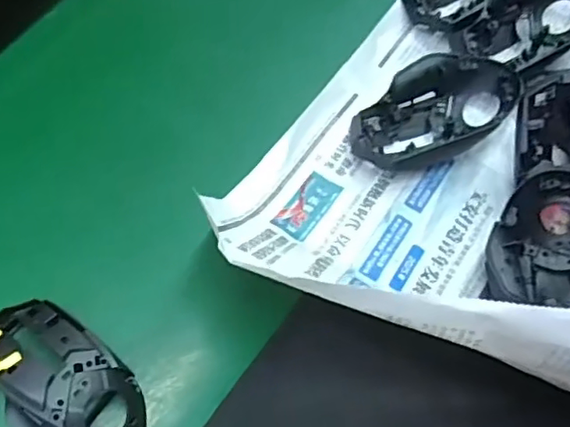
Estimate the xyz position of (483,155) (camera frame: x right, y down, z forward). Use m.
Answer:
(0.141, -0.040, 0.480)

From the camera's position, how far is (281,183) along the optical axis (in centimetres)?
44.4

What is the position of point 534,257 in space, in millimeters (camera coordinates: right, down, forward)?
(159, 31, 423)

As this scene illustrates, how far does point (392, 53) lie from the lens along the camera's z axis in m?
0.532

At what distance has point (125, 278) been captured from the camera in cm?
42.3

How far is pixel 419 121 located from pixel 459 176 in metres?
0.053

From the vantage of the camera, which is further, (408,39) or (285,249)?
(408,39)

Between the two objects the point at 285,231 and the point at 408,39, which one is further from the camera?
the point at 408,39

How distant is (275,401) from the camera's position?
1.199 ft

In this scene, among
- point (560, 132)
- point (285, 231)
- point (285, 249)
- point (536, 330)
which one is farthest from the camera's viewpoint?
point (560, 132)

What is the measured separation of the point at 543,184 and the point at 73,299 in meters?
0.321

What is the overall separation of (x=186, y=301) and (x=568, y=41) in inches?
13.59

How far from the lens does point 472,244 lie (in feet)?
1.453

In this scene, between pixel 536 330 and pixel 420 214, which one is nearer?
pixel 536 330

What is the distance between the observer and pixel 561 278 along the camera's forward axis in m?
0.416

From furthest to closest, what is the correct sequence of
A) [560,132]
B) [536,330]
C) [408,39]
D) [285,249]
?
1. [408,39]
2. [560,132]
3. [285,249]
4. [536,330]

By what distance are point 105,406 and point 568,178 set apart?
32.1cm

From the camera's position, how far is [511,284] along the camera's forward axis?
0.403 meters

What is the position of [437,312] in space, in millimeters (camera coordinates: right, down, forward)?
(75, 51, 318)

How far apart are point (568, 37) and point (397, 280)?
240mm

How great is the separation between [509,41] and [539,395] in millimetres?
292

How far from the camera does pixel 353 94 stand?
500 millimetres

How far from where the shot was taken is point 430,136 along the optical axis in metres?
0.482
